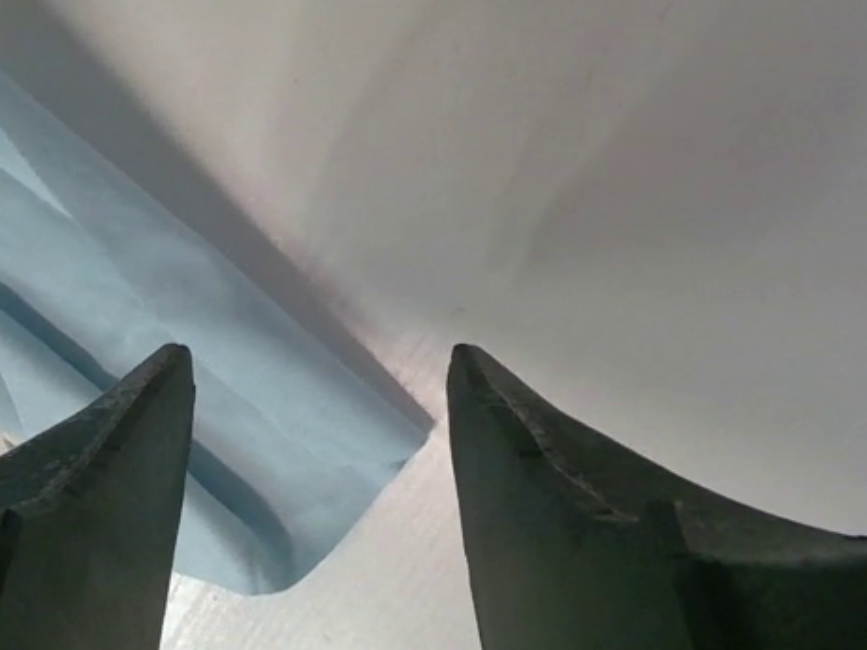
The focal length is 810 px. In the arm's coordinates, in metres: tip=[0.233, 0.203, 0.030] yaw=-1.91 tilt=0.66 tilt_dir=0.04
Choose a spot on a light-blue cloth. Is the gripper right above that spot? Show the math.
Light-blue cloth: pixel (36, 277)
Going straight down, the gripper lands at: (352, 315)
Offset right in the picture ≈ -0.077 m
Offset up in the picture ≈ 0.002 m
Picture right, in the arm's axes = (cos(yaw), sin(yaw)) = (cos(-1.91), sin(-1.91)) = (-0.333, -0.943)
Picture up, in the arm's axes = (-sin(yaw), cos(yaw)) = (0.943, -0.333)
Move = offset right × picture right + offset up × picture up = -0.077 × (-0.333, -0.943) + 0.002 × (0.943, -0.333) = (0.028, 0.072) m
Goal = tip + move = (0.233, 0.203) + (0.028, 0.072) = (0.261, 0.275) m
Distance to move = √(0.028² + 0.072²) = 0.077 m
Lined up (within 0.02 m)? 0.077 ≥ 0.02, so no
